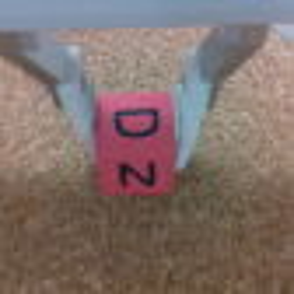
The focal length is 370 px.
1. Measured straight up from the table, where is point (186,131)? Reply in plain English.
It's 3.0 centimetres up.
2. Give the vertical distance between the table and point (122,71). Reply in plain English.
It's 0.0 centimetres up.
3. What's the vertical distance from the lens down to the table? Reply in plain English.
The camera is at 16.0 centimetres.
